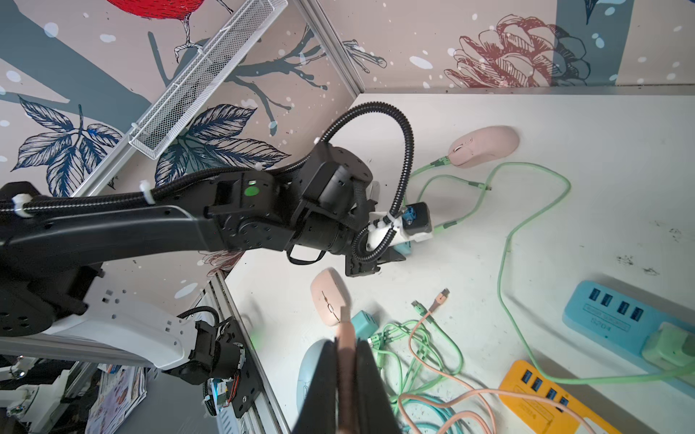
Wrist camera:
Q1. How far from the camera would you say the pink wireless mouse is?
A1. 42.3 cm

Q2. I'm wondering whether the pink wireless mouse is less wide than 3 cm. True or false?
A2. false

Q3. Estimate how far from the lens the blue power strip is.
A3. 25.0 cm

